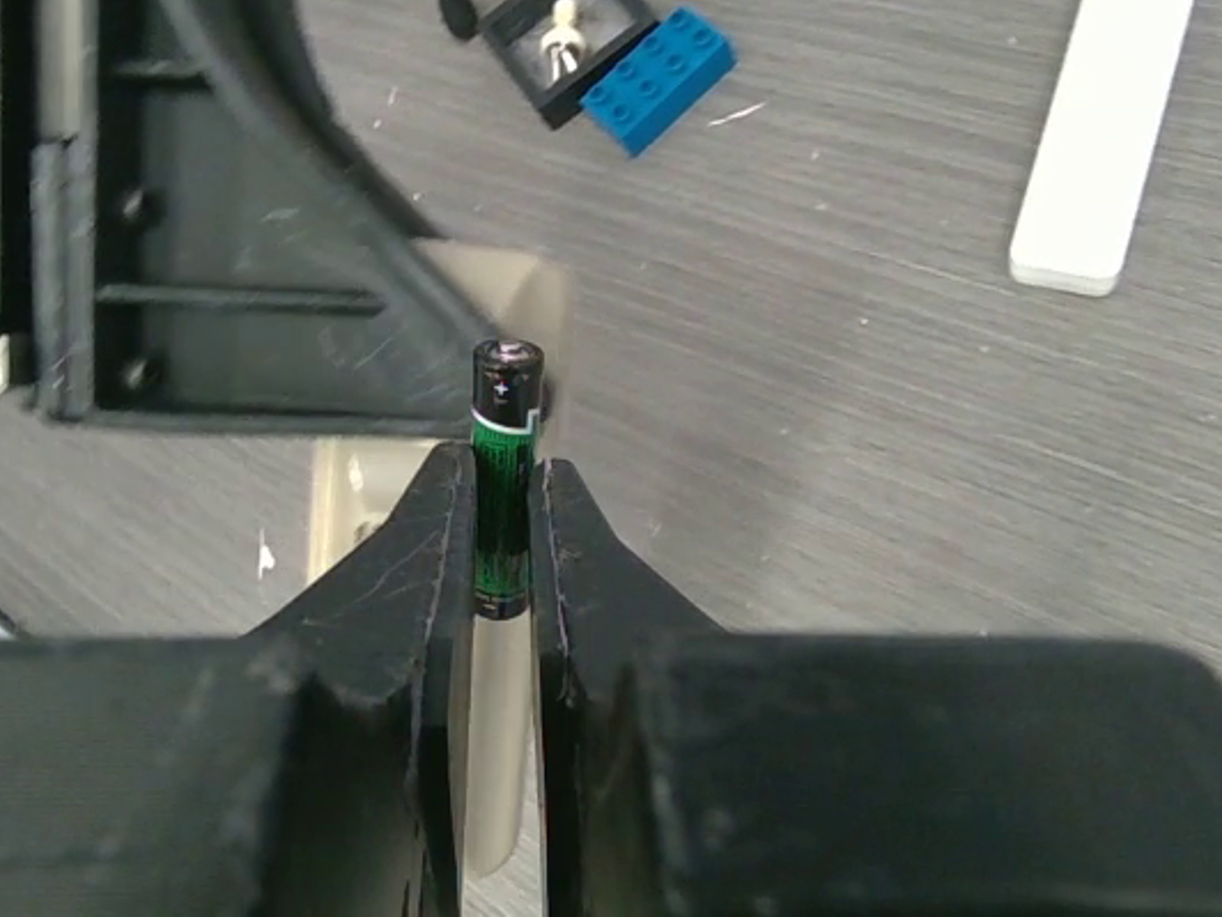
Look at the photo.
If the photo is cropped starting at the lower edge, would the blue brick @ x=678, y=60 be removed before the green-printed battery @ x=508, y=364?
no
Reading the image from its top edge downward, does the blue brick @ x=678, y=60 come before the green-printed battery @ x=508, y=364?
yes
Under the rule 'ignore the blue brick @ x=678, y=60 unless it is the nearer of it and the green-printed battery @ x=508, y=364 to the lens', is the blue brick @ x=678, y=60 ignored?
yes
